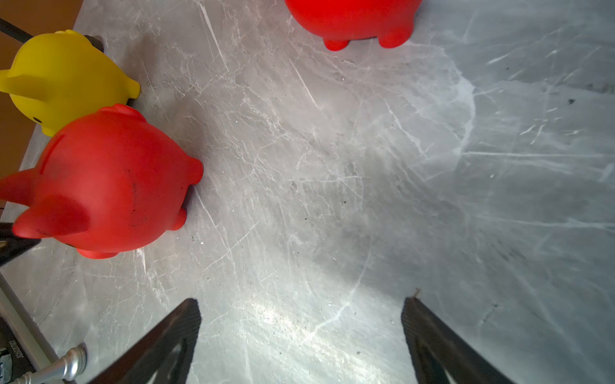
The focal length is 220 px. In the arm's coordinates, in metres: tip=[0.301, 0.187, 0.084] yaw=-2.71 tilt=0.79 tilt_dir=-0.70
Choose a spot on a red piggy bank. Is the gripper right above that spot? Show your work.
Red piggy bank: pixel (103, 189)
Spot straight below the gripper: (340, 283)
Gap right in the image: about -0.151 m
Gap up in the image: about 0.061 m
Image right, in the arm's axes = (cos(yaw), sin(yaw)) = (cos(-2.71), sin(-2.71)) = (-0.908, -0.418)
Image up, in the arm's axes = (-sin(yaw), cos(yaw)) = (0.418, -0.908)
Move = gap right * image right + gap up * image up = -0.151 * (-0.908, -0.418) + 0.061 * (0.418, -0.908) = (0.163, 0.008) m
Target = tip + move = (0.301, 0.187) + (0.163, 0.008) = (0.464, 0.195) m
Length of the move = sqrt(0.163^2 + 0.008^2) = 0.163 m
Lined up (within 0.02 m)? 0.163 >= 0.02, so no
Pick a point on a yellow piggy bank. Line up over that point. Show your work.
Yellow piggy bank: pixel (62, 80)
Spot straight below the gripper: (340, 283)
Gap right in the image: about -0.286 m
Gap up in the image: about 0.189 m
Image right, in the arm's axes = (cos(yaw), sin(yaw)) = (cos(-2.71), sin(-2.71)) = (-0.908, -0.418)
Image up, in the arm's axes = (-sin(yaw), cos(yaw)) = (0.418, -0.908)
Move = gap right * image right + gap up * image up = -0.286 * (-0.908, -0.418) + 0.189 * (0.418, -0.908) = (0.339, -0.052) m
Target = tip + move = (0.301, 0.187) + (0.339, -0.052) = (0.640, 0.135) m
Length of the move = sqrt(0.339^2 + (-0.052)^2) = 0.343 m
Lined up already (within 0.02 m)? 0.343 >= 0.02, so no
